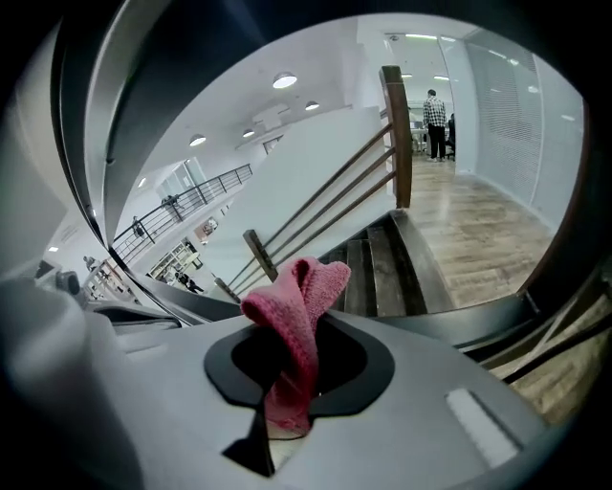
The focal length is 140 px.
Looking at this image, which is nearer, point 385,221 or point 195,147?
point 385,221

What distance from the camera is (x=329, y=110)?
15.738 feet

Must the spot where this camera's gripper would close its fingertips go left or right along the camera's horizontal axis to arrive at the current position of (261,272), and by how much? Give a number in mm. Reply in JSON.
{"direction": "left", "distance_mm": 821}

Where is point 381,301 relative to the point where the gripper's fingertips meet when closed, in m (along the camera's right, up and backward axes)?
(0.460, -0.334, -0.664)

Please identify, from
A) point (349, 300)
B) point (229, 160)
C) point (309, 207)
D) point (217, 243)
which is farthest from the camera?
point (229, 160)

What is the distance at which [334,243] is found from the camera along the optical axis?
1740mm

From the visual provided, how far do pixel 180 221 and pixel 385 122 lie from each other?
5.991m

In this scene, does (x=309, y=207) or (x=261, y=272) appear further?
(x=261, y=272)

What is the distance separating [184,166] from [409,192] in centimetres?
773.7

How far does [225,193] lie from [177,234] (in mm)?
2839

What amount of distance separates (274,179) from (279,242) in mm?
871

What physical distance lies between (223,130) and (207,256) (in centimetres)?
539.1

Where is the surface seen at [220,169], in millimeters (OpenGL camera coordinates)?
(-3889, 3090, -5642)

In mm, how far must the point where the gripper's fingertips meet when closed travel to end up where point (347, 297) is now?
1040

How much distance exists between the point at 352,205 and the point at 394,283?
0.855 m

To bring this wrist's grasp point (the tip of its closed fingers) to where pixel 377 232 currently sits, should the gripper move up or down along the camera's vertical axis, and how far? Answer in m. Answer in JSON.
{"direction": "up", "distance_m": 0.108}

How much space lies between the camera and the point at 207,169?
503.7 cm

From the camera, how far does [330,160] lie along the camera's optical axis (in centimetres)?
122.5

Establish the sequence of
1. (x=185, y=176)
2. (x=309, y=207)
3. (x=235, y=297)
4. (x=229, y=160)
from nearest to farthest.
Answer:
(x=309, y=207) → (x=235, y=297) → (x=185, y=176) → (x=229, y=160)

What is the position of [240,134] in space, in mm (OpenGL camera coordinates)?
(-3113, 4918, -5648)

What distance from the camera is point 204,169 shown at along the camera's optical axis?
4.859 meters

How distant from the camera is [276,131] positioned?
565.4cm

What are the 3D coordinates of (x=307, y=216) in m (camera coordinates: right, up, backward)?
(0.017, 0.242, -1.640)

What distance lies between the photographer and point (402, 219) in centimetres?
109.3

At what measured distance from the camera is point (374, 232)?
131.4 centimetres

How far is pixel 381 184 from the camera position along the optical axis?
1206 millimetres

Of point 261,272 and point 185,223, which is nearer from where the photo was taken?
point 261,272
